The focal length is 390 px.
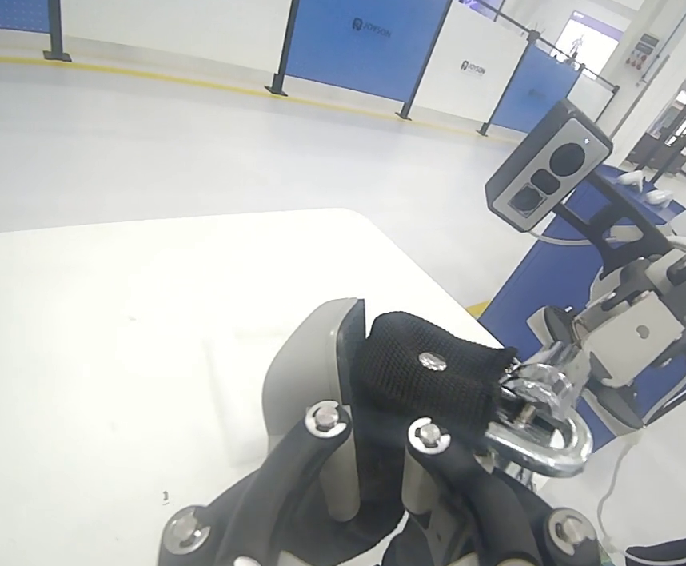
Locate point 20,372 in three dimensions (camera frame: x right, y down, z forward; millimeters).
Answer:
(-295, 81, 355)

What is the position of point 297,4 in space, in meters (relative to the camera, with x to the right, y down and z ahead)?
(-0.330, -2.051, 3.085)

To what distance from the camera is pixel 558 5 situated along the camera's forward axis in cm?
505.7

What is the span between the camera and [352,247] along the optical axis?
0.715 meters

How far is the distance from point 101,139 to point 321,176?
117.5cm

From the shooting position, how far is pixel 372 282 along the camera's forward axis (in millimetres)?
644

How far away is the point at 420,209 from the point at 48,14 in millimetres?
2524

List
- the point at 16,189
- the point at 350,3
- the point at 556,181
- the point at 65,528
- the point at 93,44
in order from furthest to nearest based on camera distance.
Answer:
1. the point at 350,3
2. the point at 93,44
3. the point at 16,189
4. the point at 65,528
5. the point at 556,181

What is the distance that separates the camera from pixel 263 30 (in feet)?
10.230

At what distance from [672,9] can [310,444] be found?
6051 mm

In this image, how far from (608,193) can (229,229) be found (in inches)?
20.88

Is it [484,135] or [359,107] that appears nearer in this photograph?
[359,107]

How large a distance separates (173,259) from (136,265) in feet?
0.156

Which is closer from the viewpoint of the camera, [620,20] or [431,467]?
[431,467]

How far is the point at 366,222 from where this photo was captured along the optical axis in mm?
815

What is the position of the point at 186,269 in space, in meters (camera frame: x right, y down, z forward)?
(-0.206, -0.016, 0.532)

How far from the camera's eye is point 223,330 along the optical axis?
46.7 cm

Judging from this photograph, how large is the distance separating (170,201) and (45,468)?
168.8cm

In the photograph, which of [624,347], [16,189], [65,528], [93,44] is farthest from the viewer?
[93,44]

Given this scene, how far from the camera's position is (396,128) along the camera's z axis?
3.949 meters

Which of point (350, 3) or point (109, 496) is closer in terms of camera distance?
point (109, 496)

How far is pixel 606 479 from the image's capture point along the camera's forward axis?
4.352 feet

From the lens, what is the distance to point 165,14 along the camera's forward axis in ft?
9.095
